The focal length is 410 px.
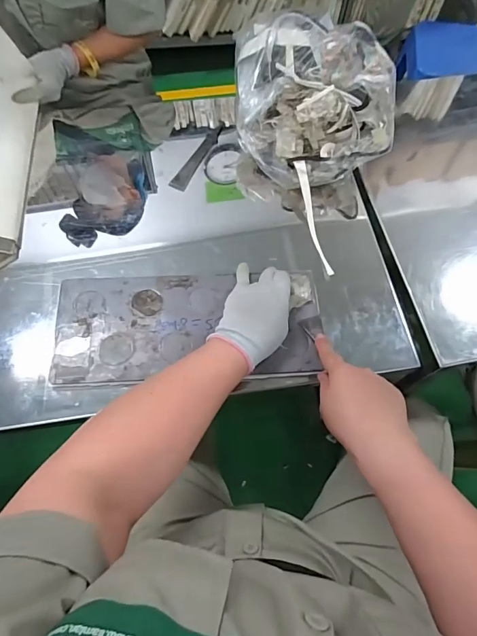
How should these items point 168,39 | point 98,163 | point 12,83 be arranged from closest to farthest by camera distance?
1. point 12,83
2. point 98,163
3. point 168,39

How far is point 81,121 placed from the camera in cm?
87.8

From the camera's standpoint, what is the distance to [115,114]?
0.882m

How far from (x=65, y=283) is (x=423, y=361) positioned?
0.502 metres

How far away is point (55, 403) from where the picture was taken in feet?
1.674

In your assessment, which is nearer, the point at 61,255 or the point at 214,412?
the point at 214,412

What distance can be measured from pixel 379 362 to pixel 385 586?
26.5cm

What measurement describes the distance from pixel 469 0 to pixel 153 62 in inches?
43.51

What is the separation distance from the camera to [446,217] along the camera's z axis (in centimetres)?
66.4

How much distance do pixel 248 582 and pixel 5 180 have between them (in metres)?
0.622

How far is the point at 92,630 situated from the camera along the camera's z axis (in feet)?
0.636

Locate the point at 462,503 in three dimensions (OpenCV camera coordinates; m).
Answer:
(0.193, 0.160, 0.349)

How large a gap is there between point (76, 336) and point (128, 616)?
0.375 metres

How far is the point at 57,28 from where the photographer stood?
2.362 ft

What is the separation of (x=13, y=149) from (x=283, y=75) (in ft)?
1.376

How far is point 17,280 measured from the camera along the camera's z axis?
58.2 cm

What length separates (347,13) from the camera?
1615 mm

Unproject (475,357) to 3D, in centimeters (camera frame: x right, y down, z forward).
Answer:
(31.3, 5.3, 53.6)

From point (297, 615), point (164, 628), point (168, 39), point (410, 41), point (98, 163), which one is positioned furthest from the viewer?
point (168, 39)

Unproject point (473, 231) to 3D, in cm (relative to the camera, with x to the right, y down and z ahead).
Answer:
(36.9, -13.6, 63.8)

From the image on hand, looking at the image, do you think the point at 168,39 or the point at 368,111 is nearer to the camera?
the point at 368,111

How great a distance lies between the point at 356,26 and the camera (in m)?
0.617

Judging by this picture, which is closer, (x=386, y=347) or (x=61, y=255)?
(x=386, y=347)
